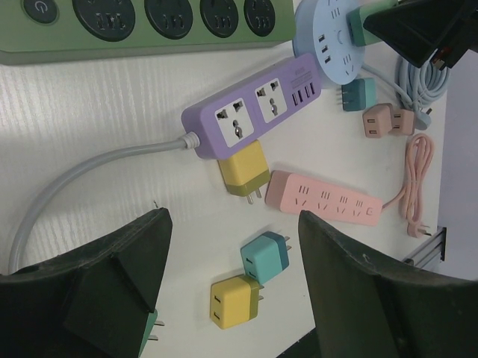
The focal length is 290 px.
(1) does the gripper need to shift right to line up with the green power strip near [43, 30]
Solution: No.
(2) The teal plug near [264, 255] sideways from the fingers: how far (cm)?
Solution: 2.7 centimetres right.
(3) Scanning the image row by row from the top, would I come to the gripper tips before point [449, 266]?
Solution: Yes.
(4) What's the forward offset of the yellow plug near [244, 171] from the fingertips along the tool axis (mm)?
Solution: About 98 millimetres.
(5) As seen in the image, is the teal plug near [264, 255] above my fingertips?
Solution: No.
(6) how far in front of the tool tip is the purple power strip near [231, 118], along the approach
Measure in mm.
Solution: About 119 millimetres.
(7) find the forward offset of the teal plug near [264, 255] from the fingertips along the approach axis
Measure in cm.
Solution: About 5.1 centimetres.
